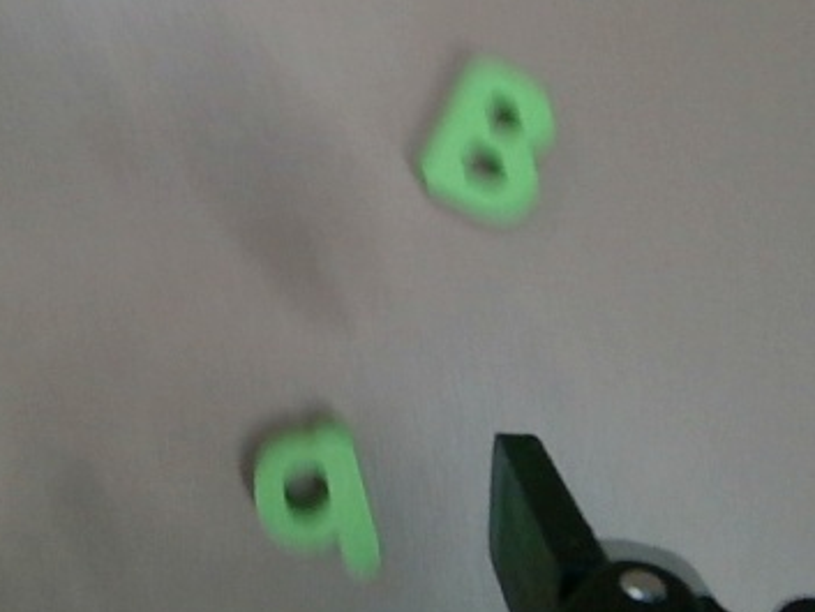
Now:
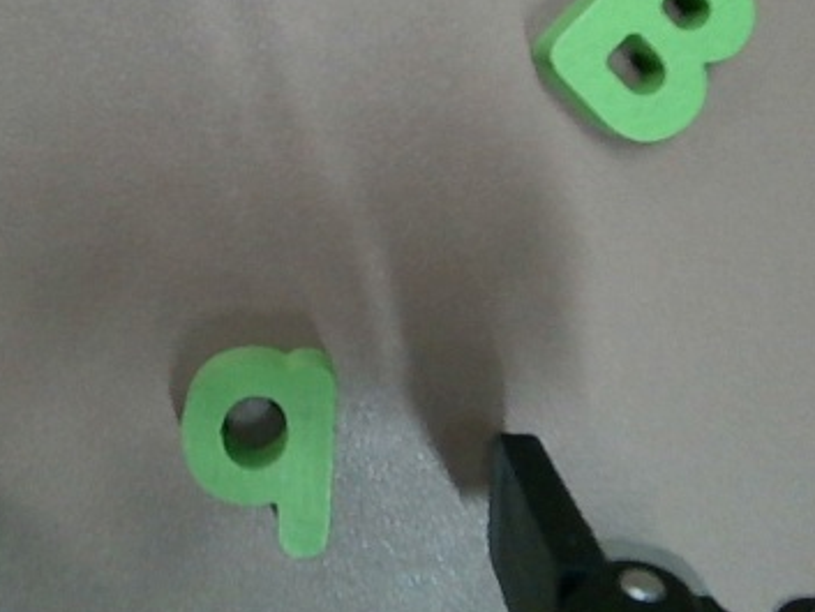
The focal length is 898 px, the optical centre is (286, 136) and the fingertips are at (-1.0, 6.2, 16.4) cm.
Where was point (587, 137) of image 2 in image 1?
[469, 228]
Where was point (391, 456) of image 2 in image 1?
[411, 486]
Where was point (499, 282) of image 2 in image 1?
[449, 349]
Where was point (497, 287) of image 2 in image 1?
[449, 352]
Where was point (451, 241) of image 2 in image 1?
[404, 323]
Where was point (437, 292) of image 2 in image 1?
[407, 359]
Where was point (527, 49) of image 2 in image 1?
[408, 168]
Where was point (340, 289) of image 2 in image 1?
[337, 372]
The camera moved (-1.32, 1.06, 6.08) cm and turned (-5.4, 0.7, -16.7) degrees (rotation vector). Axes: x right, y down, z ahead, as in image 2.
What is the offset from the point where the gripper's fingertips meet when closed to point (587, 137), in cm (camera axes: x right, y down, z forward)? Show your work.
Match in image 1: (469, 228)
Lens distortion: small
With the camera's turn undone = (469, 228) rotated by (5.4, -0.7, 16.7) degrees = (435, 191)
Disparity in x = 435 - 587 = -152 px
Pixels from centre = 435 - 286 = 149 px
Depth = (focal length * move right - pixels from centre * move ahead) / disparity = (898 * (-1.32) - 149 * 6.08) / (-152) = (-1185.36 - 905.92) / (-152) = -2091.28 / (-152) = 13.8 cm
Right of the camera = (x - centre x) * depth / focal length = (587 - 286) * 13.8 / 898 = 4.6 cm
Down from the camera = (y - centre y) * depth / focal length = (137 - 136) * 13.8 / 898 = 0.0 cm
Offset = (right, down, depth) - fingertips = (4.6, 0.0, 13.8) - (-1.0, 6.2, 16.4) = (5.6, -6.2, -2.6) cm
Would the fingertips close on that exact spot? no
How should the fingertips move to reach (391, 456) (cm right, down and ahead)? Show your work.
Match in image 1: (411, 486)
Lens distortion: small
With the camera's turn undone = (411, 486) rotated by (5.4, -0.7, 16.7) degrees = (306, 411)
Disparity in x = 306 - 391 = -85 px
Pixels from centre = 306 - 286 = 20 px
Depth = (focal length * move right - pixels from centre * move ahead) / disparity = (898 * (-1.32) - 20 * 6.08) / (-85) = (-1185.36 - 121.6) / (-85) = -1306.96 / (-85) = 15.4 cm
Right of the camera = (x - centre x) * depth / focal length = (391 - 286) * 15.4 / 898 = 1.8 cm
Down from the camera = (y - centre y) * depth / focal length = (456 - 136) * 15.4 / 898 = 5.5 cm
Offset = (right, down, depth) - fingertips = (1.8, 5.5, 15.4) - (-1.0, 6.2, 16.4) = (2.8, -0.7, -1.0) cm
Would the fingertips close on that exact spot? maybe
